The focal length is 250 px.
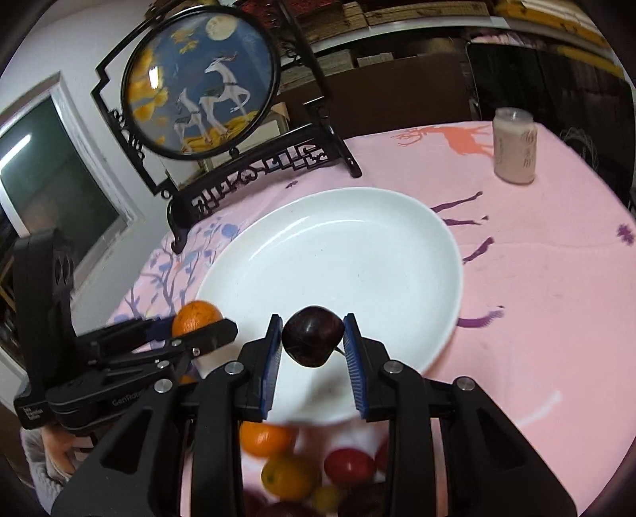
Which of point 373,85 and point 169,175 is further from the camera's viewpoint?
point 169,175

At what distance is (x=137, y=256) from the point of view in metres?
1.08

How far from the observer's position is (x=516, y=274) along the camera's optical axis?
15.7 cm

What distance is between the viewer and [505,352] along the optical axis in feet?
0.41

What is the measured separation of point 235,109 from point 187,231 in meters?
0.28

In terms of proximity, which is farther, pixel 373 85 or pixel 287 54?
pixel 373 85

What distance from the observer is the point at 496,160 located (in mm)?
239

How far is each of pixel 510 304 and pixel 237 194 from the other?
0.53m

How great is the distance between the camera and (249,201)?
1.503ft

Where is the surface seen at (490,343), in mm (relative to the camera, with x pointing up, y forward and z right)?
(-61, 135, 127)

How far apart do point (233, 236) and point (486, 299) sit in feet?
1.16

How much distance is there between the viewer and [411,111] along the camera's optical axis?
83.4 centimetres

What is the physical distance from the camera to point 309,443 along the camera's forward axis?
0.455ft

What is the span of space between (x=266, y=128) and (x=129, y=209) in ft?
2.86

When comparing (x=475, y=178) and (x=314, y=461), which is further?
(x=475, y=178)

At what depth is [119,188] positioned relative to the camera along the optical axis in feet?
3.18

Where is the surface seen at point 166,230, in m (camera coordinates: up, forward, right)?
(0.169, 1.225, -0.857)

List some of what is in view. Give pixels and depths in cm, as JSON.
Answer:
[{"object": "framed deer screen", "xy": [199, 80], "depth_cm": 30.2}, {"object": "white plate", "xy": [350, 259], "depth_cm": 24.3}, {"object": "dark plum", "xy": [312, 336], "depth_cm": 10.6}, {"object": "red tomato", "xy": [348, 465], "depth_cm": 10.2}]
